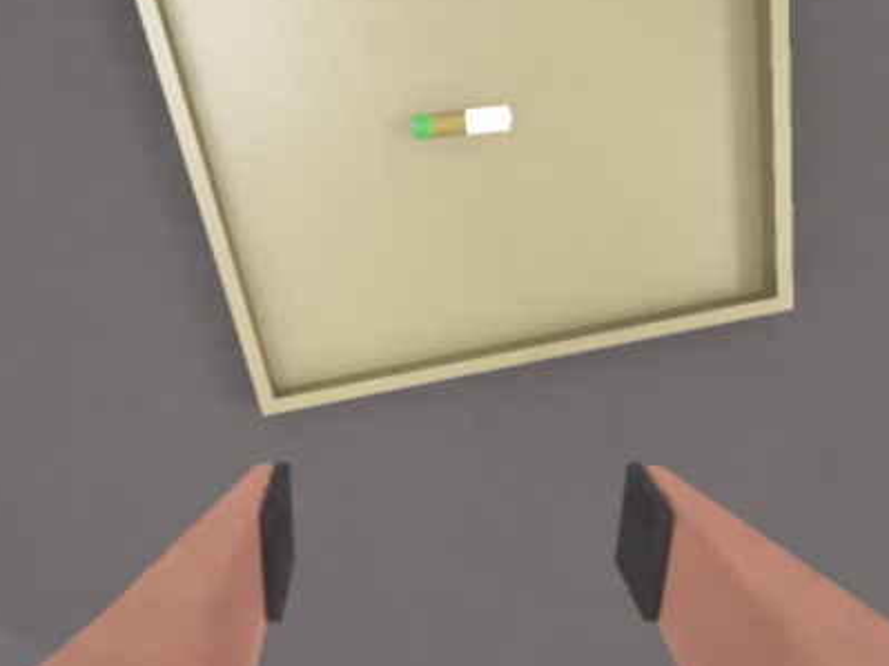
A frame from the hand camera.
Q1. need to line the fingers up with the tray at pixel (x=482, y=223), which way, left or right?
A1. right

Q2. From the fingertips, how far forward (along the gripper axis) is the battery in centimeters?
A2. ~25.6 centimeters

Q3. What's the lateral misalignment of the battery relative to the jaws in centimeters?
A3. 2.2 centimeters right

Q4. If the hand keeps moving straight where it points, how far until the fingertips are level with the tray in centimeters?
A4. ~26.7 centimeters

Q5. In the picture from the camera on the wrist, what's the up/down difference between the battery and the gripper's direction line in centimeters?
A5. 4.9 centimeters up

